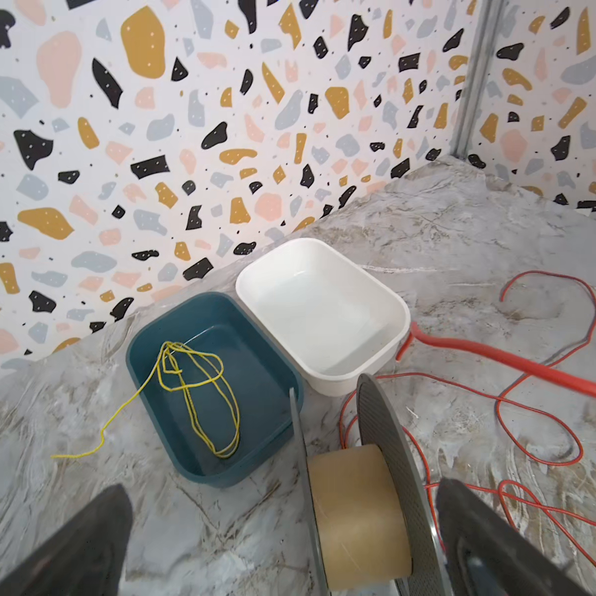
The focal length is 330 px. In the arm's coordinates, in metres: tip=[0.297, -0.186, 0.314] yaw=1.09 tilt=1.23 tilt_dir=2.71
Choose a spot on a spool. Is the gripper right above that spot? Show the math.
Spool: at (374, 539)
Going straight down, the gripper lands at: (313, 580)
Offset right in the image: about 0.041 m
Offset up in the image: about 0.025 m
Image right, in the arm's axes = (cos(yaw), sin(yaw)) = (cos(1.09), sin(1.09)) = (0.462, 0.887)
Image up, in the arm's axes = (-sin(yaw), cos(yaw)) = (-0.887, 0.462)
Move = offset right * image right + offset up * image up = 0.041 * (0.462, 0.887) + 0.025 * (-0.887, 0.462) = (-0.003, 0.048) m
New position = tip + move = (0.297, -0.186) + (-0.003, 0.048) = (0.294, -0.138) m
Length of the move = sqrt((-0.003)^2 + 0.048^2) = 0.048 m
Lined up (within 0.02 m)? 0.048 >= 0.02, so no
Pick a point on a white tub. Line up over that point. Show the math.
White tub: at (335, 317)
Going straight down, the gripper lands at: (313, 580)
Offset right in the image: about 0.045 m
Offset up in the image: about 0.325 m
Image right, in the arm's axes = (cos(yaw), sin(yaw)) = (cos(1.09), sin(1.09)) = (0.462, 0.887)
Image up, in the arm's axes = (-sin(yaw), cos(yaw)) = (-0.887, 0.462)
Move = offset right * image right + offset up * image up = 0.045 * (0.462, 0.887) + 0.325 * (-0.887, 0.462) = (-0.267, 0.190) m
New position = tip + move = (0.297, -0.186) + (-0.267, 0.190) = (0.030, 0.004) m
Length of the move = sqrt((-0.267)^2 + 0.190^2) = 0.328 m
Lined up before the move (within 0.02 m)? 0.328 >= 0.02, so no
